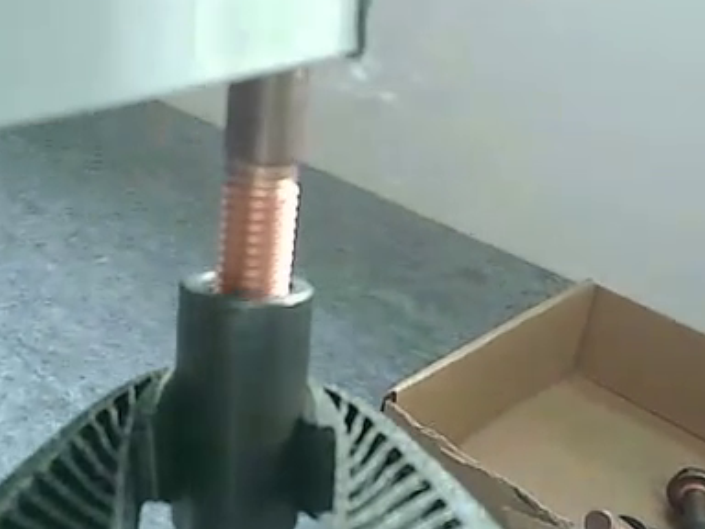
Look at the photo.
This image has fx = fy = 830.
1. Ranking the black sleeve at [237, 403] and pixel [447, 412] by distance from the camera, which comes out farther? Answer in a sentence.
Of the pair the black sleeve at [237, 403] and pixel [447, 412], the one farther out is pixel [447, 412].
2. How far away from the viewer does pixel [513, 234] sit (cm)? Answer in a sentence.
Pixel [513, 234] sits 54 cm from the camera.
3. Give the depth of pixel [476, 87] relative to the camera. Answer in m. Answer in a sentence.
In camera coordinates, pixel [476, 87] has a depth of 0.53 m.
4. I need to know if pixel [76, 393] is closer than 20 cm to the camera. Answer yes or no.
no
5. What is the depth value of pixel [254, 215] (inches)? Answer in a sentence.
The estimated depth of pixel [254, 215] from the camera is 4 in.
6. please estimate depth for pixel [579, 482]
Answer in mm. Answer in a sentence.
From the lens, pixel [579, 482] is about 349 mm away.
